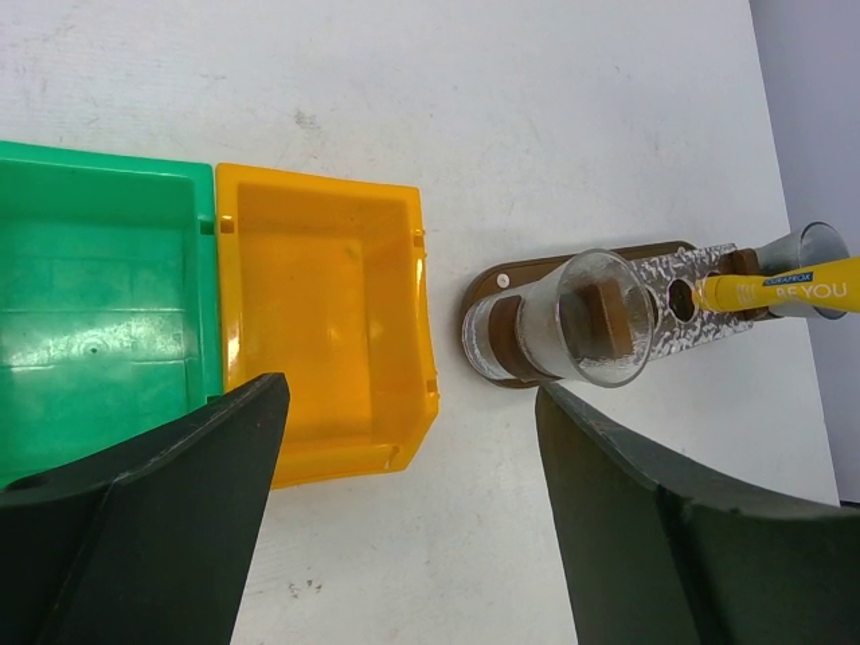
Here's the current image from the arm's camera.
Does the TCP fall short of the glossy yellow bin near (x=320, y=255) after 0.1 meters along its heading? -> yes
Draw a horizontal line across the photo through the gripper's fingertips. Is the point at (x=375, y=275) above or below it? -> above
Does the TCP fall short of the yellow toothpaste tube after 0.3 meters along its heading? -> no
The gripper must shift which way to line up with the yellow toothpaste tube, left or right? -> right
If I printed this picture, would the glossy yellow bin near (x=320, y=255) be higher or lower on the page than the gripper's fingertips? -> higher
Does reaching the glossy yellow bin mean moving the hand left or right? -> left
